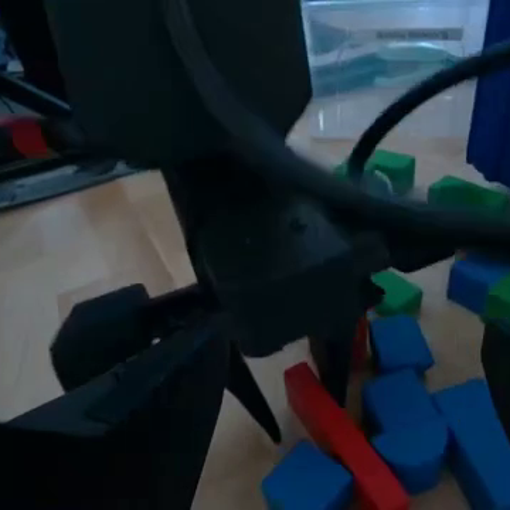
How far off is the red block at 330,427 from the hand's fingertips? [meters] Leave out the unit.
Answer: 0.133
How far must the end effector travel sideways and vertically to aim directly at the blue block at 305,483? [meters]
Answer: left: 0.013, down: 0.111
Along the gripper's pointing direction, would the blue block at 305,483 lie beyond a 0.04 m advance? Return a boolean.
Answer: true
